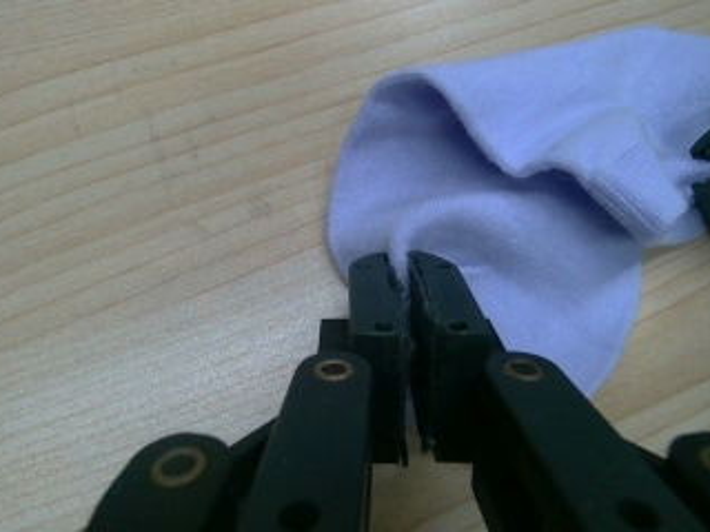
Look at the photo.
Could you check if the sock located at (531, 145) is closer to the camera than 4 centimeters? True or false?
False.
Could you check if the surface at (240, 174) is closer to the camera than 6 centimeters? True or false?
False.
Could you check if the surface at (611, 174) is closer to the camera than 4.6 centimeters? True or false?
False.
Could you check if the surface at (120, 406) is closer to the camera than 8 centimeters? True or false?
False.
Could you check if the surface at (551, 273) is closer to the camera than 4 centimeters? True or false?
False.
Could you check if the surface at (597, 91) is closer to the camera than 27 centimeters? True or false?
True.
